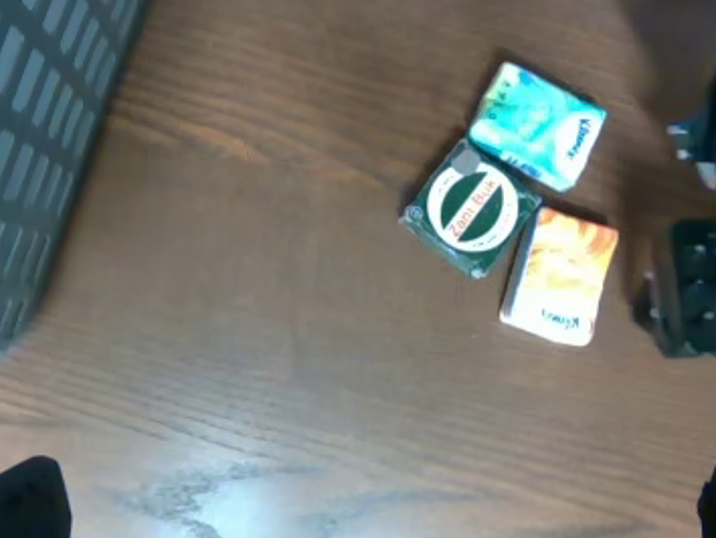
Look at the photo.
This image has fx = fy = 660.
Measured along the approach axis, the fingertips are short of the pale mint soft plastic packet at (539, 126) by 12.9 inches.
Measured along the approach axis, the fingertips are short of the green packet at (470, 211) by 12.0 inches.
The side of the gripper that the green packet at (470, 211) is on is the right.
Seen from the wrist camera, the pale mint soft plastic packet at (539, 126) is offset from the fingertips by 3.8 inches right.
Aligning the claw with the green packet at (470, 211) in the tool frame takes 2.2 inches right and 2.9 inches down.
